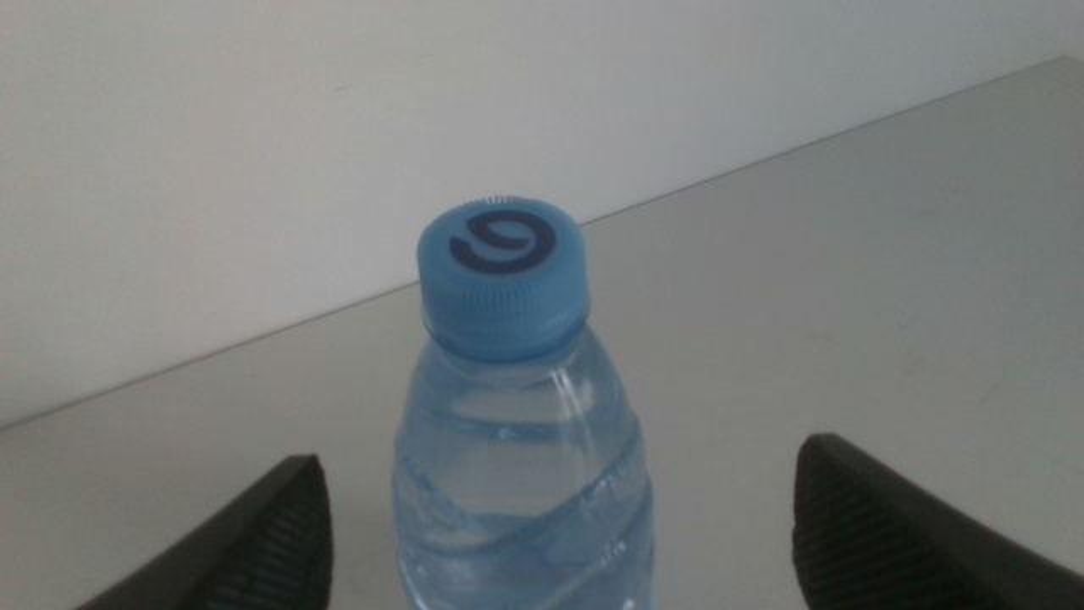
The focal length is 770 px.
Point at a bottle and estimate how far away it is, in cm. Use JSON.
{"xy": [578, 551], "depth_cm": 27.7}
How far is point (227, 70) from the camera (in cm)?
29.7
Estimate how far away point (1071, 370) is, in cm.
33.7
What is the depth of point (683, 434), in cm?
31.7
